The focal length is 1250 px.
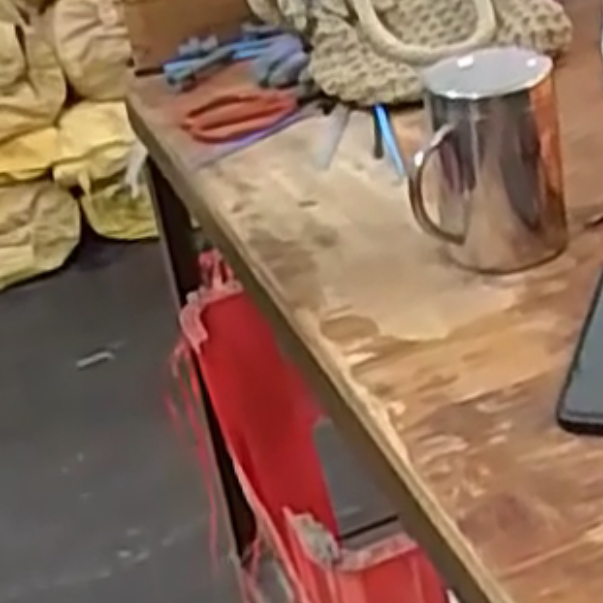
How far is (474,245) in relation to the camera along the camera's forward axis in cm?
77.6

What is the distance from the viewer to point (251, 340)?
4.064 feet

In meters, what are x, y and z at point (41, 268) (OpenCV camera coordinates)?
(-0.484, -0.065, 2.401)

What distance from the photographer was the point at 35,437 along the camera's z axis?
198.1 cm

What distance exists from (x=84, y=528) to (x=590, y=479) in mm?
1384

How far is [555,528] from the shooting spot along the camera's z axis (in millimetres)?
551

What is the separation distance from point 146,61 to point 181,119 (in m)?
0.17

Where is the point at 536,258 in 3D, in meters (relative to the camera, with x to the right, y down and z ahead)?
(0.143, -0.026, 0.755)

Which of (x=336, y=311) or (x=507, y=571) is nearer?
(x=507, y=571)

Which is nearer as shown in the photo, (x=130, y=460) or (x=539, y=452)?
(x=539, y=452)

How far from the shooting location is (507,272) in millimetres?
750

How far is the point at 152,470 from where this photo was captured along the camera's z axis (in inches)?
73.18

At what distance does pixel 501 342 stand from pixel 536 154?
0.15 metres

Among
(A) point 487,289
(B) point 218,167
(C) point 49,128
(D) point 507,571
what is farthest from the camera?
(C) point 49,128

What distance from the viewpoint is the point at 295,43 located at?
1073 mm

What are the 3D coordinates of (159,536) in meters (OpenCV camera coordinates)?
(-0.184, 0.306, 1.714)

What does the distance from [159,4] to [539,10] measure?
35.4 cm

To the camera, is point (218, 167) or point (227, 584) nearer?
point (218, 167)

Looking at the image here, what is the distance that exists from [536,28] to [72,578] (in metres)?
1.04

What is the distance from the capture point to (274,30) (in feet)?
3.69

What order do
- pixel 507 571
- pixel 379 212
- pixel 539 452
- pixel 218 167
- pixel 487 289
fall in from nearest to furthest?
pixel 507 571
pixel 539 452
pixel 487 289
pixel 379 212
pixel 218 167

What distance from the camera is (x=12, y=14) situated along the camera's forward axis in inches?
91.71

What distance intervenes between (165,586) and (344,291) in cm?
98.9
